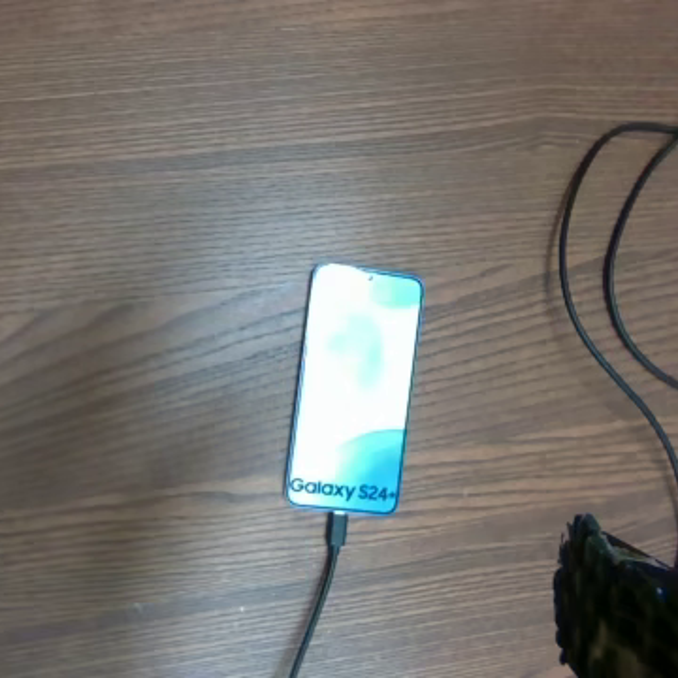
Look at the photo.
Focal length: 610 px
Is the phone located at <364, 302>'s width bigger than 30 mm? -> yes
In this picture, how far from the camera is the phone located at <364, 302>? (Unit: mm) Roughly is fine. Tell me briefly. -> The phone located at <364, 302> sits 402 mm from the camera.
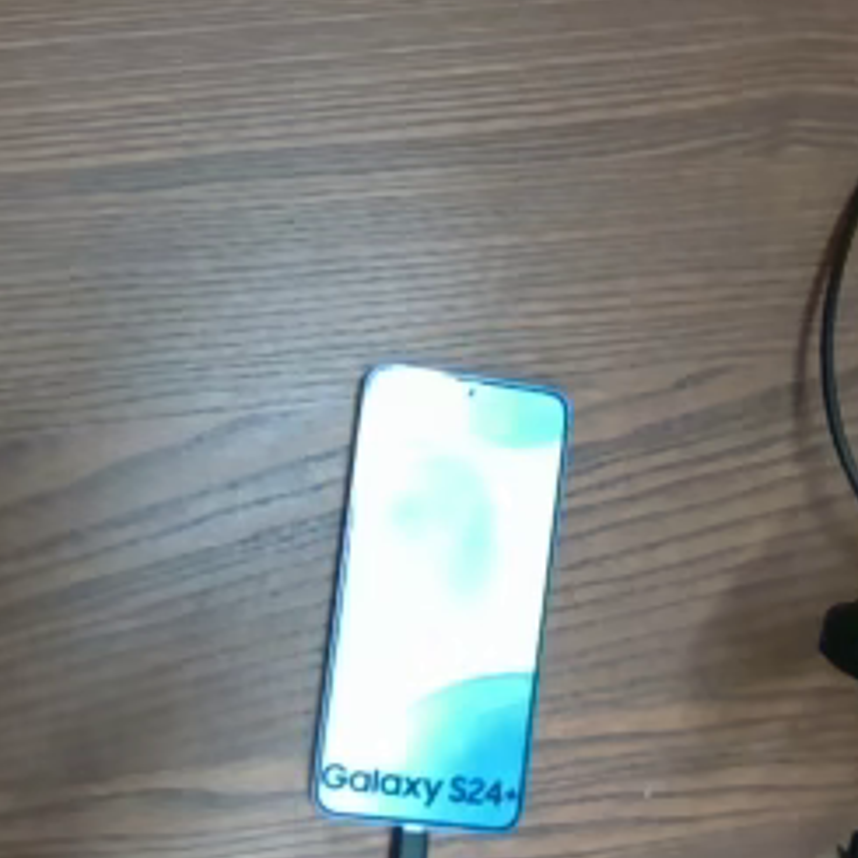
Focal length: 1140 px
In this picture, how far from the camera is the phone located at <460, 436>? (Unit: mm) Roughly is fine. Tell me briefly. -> The phone located at <460, 436> sits 402 mm from the camera.
